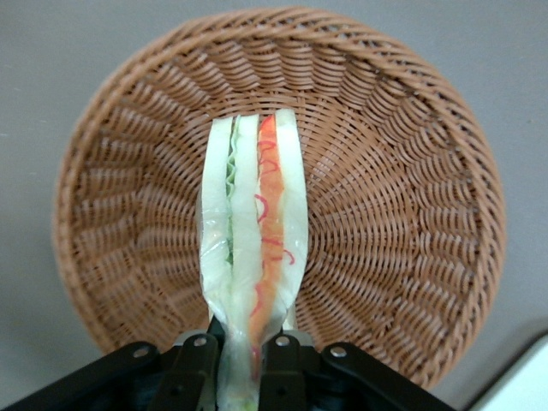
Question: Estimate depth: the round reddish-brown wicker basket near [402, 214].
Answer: about 246 mm

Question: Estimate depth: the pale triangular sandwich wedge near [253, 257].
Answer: about 141 mm

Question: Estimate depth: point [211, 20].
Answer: about 186 mm

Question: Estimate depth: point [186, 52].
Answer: about 194 mm

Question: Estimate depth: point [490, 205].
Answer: about 199 mm

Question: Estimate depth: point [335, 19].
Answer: about 182 mm

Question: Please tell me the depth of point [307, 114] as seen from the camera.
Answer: about 235 mm

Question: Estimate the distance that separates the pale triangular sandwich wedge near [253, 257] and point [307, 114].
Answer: about 133 mm

